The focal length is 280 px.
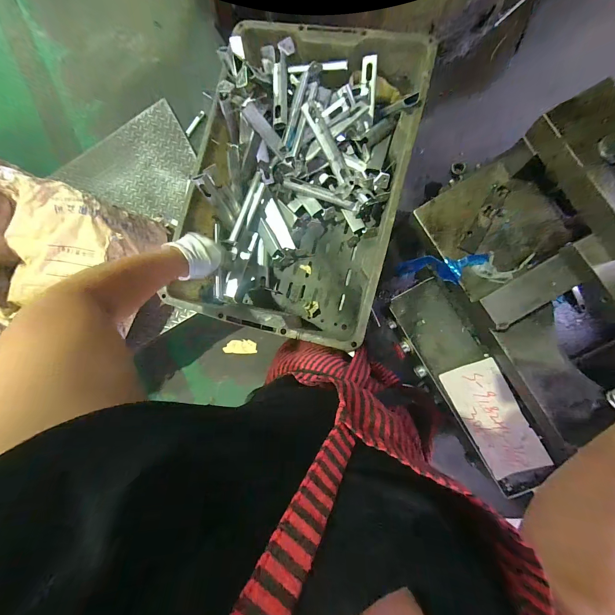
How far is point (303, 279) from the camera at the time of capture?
63.1 cm

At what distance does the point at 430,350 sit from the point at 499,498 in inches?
11.64

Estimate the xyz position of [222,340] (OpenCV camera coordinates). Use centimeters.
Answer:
(-40.5, 15.6, 131.0)

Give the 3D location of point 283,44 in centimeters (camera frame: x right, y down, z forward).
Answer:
(-4.8, -53.3, 56.0)

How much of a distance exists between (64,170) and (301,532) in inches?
66.82

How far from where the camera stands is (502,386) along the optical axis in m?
0.483

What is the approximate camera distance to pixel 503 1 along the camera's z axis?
119.3 centimetres

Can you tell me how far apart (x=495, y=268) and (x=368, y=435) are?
0.360m

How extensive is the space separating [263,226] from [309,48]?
349mm

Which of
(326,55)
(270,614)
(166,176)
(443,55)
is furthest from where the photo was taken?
(443,55)

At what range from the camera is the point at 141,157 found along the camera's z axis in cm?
114.4

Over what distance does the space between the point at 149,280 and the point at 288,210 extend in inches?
14.16

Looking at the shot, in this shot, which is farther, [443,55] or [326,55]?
[443,55]

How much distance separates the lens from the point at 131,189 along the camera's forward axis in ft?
3.724

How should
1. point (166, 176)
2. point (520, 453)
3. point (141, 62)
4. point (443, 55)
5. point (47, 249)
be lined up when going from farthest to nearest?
1. point (141, 62)
2. point (443, 55)
3. point (166, 176)
4. point (47, 249)
5. point (520, 453)

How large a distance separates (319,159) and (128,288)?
473 mm

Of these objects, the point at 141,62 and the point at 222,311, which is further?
the point at 141,62

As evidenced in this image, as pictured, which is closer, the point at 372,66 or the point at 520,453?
the point at 520,453

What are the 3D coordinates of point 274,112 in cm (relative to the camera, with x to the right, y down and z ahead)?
(-6.6, -39.1, 55.2)

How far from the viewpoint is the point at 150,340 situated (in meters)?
1.180

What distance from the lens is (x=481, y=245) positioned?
43.0 cm

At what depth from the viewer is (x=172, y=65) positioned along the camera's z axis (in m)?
1.479

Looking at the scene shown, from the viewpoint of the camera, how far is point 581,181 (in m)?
0.336
